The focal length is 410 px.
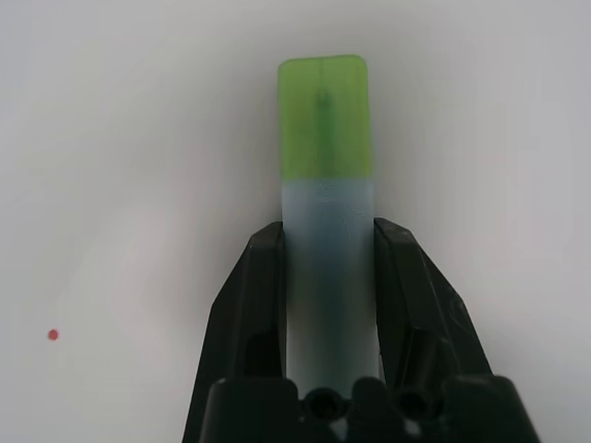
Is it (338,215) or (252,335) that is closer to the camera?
(252,335)

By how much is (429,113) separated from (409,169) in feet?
0.061

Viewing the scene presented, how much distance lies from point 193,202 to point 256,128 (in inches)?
1.26

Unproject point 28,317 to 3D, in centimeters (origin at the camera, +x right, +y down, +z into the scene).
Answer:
(-9.4, 3.4, 14.3)

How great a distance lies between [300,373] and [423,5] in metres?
0.117

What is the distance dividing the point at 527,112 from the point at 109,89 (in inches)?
5.36

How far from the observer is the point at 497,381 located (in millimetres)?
65

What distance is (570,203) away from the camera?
0.121 metres

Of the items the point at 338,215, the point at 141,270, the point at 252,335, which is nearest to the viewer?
the point at 252,335

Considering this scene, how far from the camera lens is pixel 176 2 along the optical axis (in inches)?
5.45

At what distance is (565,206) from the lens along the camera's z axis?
0.398ft

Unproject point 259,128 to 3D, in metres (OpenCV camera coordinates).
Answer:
(-0.012, -0.030, 0.134)

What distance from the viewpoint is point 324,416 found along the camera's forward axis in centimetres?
6.4

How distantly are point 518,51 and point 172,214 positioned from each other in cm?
12.1

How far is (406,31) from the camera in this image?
0.128m

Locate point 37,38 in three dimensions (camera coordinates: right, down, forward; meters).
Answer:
(-0.092, -0.065, 0.146)

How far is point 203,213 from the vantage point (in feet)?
0.447

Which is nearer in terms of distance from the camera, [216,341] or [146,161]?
[216,341]

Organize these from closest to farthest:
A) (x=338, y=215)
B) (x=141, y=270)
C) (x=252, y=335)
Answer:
(x=252, y=335) < (x=338, y=215) < (x=141, y=270)

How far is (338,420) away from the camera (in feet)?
0.198

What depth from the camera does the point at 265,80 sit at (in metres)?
0.134

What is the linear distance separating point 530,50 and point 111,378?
17.0 centimetres
